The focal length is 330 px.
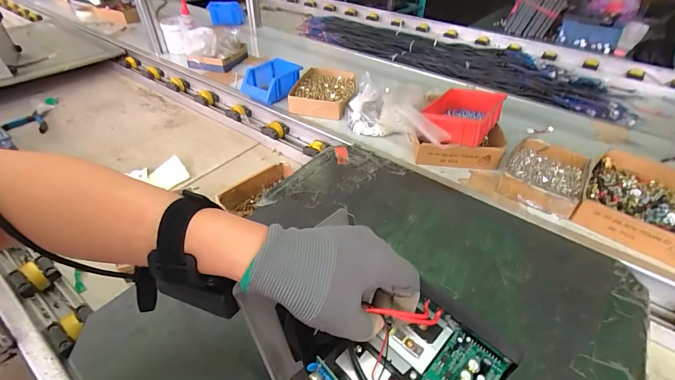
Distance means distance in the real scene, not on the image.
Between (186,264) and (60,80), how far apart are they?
125.5 centimetres

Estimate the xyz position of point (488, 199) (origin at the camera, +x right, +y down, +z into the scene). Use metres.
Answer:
(0.302, 0.019, 0.660)

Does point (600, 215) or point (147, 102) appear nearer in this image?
point (600, 215)

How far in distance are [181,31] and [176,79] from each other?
16.7 centimetres

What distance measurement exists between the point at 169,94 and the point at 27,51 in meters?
0.560

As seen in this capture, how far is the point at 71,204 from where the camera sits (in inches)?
9.46

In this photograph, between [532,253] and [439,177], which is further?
[439,177]

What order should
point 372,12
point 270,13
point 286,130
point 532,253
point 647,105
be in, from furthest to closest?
point 270,13
point 372,12
point 647,105
point 286,130
point 532,253

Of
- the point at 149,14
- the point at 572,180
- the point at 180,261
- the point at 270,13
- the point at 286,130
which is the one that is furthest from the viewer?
the point at 270,13

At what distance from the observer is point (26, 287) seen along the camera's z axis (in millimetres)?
508

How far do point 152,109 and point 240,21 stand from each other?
656mm

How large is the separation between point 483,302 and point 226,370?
35.6 centimetres

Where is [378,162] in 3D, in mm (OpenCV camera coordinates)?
(88, -59, 719)

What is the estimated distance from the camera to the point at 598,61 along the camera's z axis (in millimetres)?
1378

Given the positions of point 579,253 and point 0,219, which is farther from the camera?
point 579,253

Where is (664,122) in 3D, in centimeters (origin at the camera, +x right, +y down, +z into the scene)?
(109.0, -22.5, 110.2)

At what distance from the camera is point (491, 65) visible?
1.354 metres

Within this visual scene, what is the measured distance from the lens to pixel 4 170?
23.9 centimetres

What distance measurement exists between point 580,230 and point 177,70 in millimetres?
1178

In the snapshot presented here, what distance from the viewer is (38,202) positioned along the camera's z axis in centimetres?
23.8

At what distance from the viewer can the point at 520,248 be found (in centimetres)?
54.3

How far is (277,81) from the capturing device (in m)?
0.899

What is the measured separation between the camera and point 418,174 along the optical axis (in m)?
0.690
